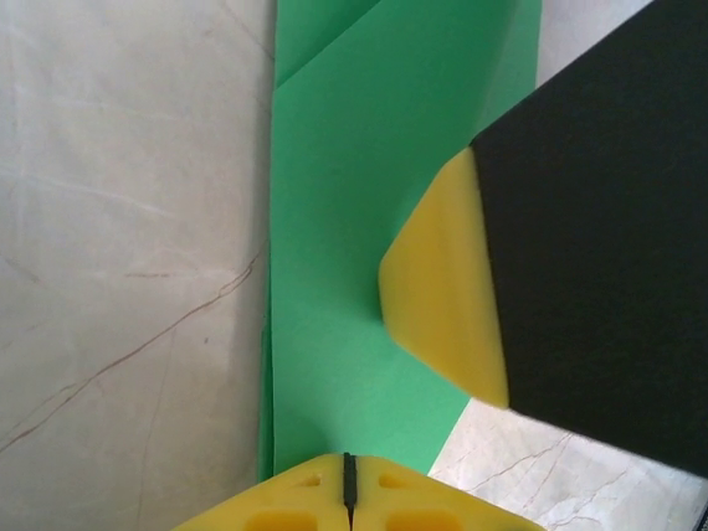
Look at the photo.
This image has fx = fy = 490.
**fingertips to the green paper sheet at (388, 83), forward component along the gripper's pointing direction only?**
Roughly 5.0 centimeters.

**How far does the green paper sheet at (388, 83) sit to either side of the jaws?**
About 0.8 centimeters right, I think.

